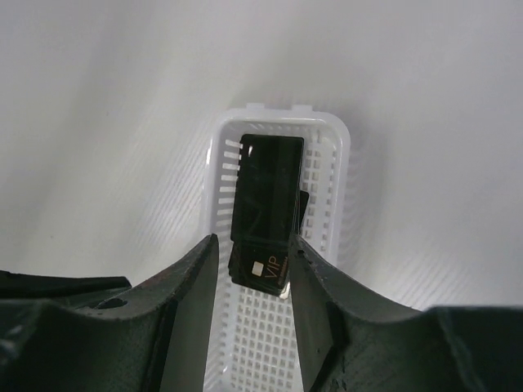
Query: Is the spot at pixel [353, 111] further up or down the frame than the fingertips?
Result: Up.
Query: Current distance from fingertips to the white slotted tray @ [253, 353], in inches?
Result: Around 7.2in.
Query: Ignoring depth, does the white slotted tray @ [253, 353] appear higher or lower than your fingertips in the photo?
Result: Lower.
